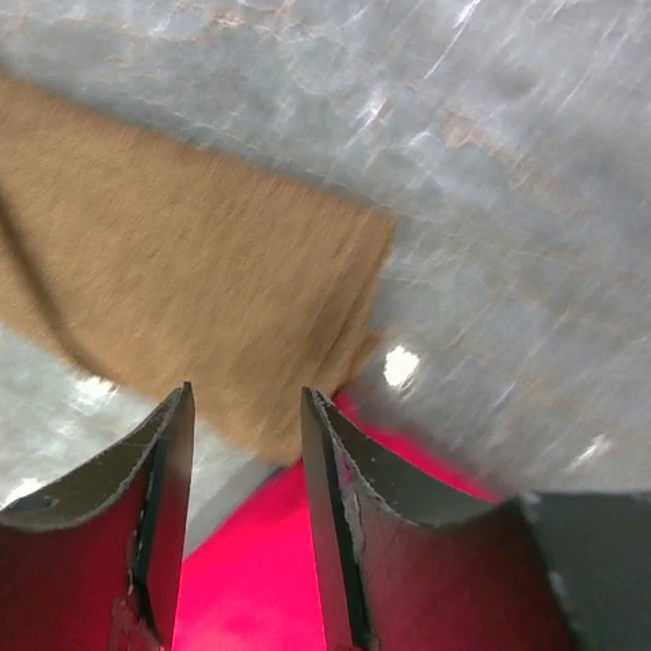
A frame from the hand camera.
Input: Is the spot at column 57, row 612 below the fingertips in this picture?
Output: yes
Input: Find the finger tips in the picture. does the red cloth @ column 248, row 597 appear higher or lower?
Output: lower
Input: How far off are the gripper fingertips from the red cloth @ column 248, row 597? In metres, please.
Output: 0.08 m
